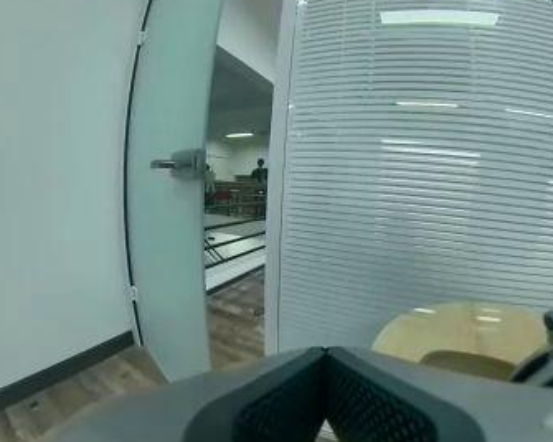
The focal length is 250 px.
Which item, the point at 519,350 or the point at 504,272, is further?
the point at 504,272

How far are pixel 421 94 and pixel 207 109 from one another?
56.2 cm

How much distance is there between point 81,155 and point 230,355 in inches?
58.88

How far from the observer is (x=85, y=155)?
1043 mm

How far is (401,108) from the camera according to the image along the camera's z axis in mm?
592

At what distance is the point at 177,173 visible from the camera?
0.69 meters

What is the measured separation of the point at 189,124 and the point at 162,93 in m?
0.31

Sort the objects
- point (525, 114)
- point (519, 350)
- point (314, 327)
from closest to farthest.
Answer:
1. point (519, 350)
2. point (525, 114)
3. point (314, 327)

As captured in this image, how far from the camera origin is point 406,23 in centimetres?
54.2

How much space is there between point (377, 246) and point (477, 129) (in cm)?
43.0

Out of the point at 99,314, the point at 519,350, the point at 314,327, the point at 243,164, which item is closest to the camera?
the point at 519,350

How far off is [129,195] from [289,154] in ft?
3.07

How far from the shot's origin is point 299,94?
0.72 metres

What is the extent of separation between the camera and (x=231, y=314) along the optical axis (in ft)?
7.27

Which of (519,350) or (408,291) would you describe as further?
(408,291)

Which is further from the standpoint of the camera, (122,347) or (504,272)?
(122,347)

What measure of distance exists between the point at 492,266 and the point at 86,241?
1.62 m

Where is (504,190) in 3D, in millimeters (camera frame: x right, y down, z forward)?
(586, -79, 486)

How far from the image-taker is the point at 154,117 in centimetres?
86.0

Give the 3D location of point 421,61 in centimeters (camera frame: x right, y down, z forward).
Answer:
(39.0, -44.7, 54.4)

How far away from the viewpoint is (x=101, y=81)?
1.03m

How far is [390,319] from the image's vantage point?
675 millimetres

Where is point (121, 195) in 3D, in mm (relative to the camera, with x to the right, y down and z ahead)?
(-832, -132, 1249)
